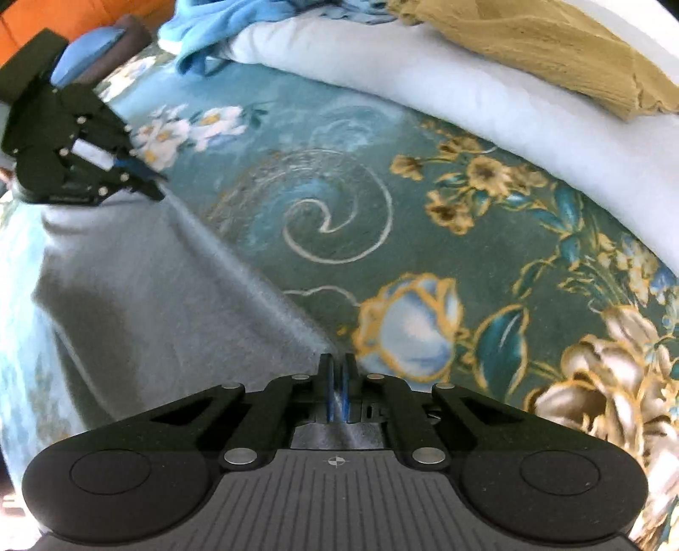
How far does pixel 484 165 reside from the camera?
23.4 cm

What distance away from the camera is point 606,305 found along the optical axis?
171mm

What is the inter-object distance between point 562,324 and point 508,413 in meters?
0.152

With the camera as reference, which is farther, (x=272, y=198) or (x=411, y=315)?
(x=272, y=198)

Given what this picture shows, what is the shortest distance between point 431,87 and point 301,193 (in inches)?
6.27

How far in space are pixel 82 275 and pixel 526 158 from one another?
42.1 centimetres

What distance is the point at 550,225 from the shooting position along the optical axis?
0.665 ft

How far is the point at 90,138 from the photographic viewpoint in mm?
190

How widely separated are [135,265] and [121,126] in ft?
0.439

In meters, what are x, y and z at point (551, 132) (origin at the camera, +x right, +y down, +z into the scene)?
(0.178, -0.131, 0.194)

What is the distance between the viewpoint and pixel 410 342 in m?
0.191

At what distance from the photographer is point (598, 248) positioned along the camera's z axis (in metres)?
0.187

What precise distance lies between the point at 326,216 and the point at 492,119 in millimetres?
170

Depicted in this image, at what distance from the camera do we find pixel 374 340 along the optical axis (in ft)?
0.642

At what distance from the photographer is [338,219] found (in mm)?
236

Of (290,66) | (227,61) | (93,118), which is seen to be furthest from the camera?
(227,61)

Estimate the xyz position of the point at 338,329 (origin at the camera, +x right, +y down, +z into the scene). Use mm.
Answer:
(2, 25, 203)

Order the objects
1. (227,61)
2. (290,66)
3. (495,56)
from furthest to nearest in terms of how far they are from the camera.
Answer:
(227,61) > (290,66) > (495,56)

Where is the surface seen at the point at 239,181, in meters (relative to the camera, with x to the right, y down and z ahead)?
(-0.090, -0.101, 0.274)

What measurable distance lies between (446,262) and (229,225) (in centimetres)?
17.5

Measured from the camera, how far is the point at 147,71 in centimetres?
50.2

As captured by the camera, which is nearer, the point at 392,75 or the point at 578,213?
the point at 578,213
